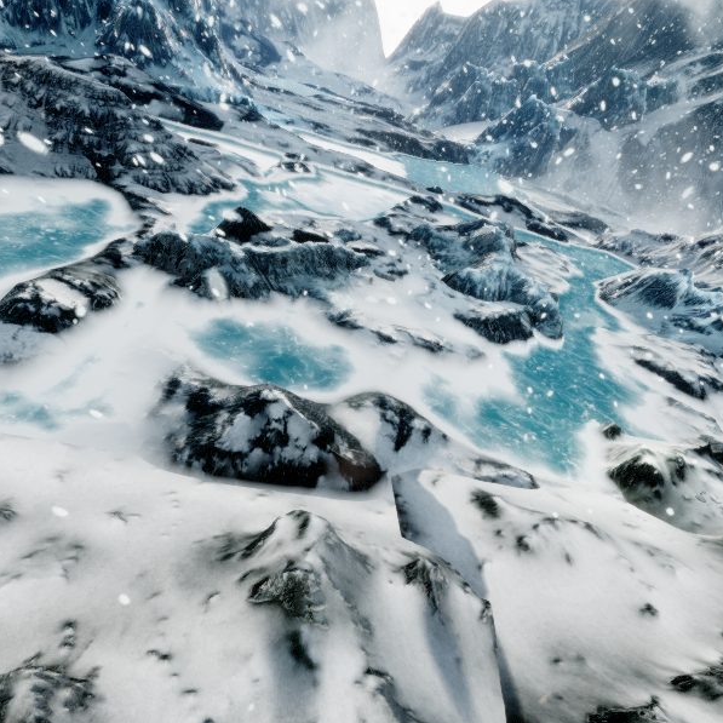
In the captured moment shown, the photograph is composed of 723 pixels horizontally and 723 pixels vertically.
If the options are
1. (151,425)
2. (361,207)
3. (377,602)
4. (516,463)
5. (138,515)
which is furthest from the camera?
(361,207)

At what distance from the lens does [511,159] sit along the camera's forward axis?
111 ft

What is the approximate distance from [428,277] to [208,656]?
26.5 feet

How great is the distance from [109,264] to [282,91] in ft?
102

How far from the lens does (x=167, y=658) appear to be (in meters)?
1.84

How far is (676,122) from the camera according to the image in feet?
111

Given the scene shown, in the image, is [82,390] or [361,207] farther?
[361,207]

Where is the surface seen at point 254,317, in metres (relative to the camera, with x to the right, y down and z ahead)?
(-1.64, -0.67, 6.01)

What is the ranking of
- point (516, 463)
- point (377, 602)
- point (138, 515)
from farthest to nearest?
1. point (516, 463)
2. point (138, 515)
3. point (377, 602)

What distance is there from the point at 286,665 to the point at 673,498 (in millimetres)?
4998

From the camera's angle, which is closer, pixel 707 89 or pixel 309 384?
pixel 309 384

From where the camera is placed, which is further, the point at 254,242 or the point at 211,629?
the point at 254,242

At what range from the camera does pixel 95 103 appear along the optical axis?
8.60 metres

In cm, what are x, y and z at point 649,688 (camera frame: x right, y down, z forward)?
(173, 196, 228)

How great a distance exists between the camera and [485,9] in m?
78.2

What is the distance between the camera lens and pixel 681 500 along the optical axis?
15.1 feet

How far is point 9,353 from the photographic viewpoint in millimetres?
3945

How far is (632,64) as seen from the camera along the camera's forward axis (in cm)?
4382

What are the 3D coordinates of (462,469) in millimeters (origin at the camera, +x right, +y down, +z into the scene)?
(1152, 1235, 4402)

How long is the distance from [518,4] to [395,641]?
107727 mm

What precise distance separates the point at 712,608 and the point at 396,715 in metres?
2.92

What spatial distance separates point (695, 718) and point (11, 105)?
13.1 meters

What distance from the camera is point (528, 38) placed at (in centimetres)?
7436
